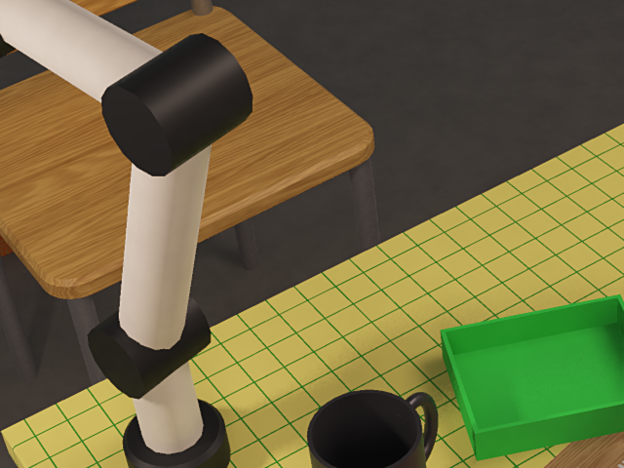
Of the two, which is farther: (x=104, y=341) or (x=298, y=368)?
(x=298, y=368)

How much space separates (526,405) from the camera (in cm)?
119.2

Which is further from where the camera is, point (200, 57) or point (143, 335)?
point (143, 335)

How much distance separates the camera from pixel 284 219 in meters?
2.501

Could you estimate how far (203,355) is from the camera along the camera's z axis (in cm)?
128.0

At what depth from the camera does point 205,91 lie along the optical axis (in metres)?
0.881

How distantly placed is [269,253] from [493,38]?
0.669 metres

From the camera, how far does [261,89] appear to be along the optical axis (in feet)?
6.474

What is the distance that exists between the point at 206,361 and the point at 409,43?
1656mm

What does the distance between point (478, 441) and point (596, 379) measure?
4.70 inches

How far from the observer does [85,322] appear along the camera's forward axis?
1.771 m

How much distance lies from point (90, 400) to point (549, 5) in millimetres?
1831

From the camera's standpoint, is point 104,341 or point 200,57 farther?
point 104,341

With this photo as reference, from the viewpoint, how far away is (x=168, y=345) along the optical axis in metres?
1.082

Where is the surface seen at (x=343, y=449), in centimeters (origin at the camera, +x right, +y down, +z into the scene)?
(2.2, 15.3, 111.2)

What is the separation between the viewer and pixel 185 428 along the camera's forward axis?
1.144 m

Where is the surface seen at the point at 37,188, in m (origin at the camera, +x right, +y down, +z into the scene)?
(-0.326, -0.054, 1.868)
